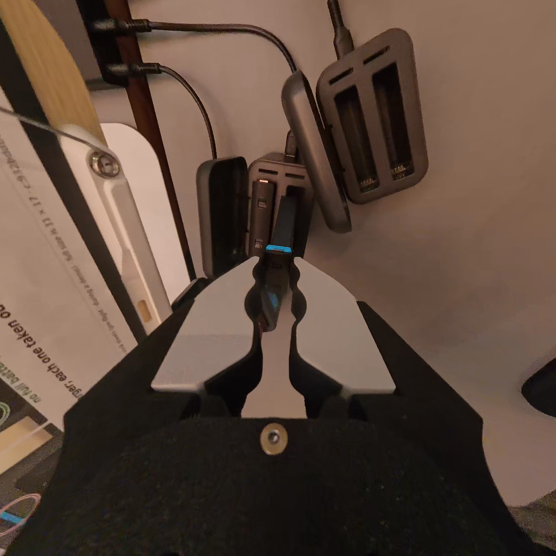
Is the camera closer to the point at (197, 250) than to the point at (382, 98)?
no
Would you say the point at (234, 396) lies more than 10cm from where the camera is?
no
Find the distance between the point at (214, 504) and the camera. In cm, please. Roughly is fine. Number only.
4
Is the point at (53, 72) nearer the camera than the point at (287, 12) is?
yes
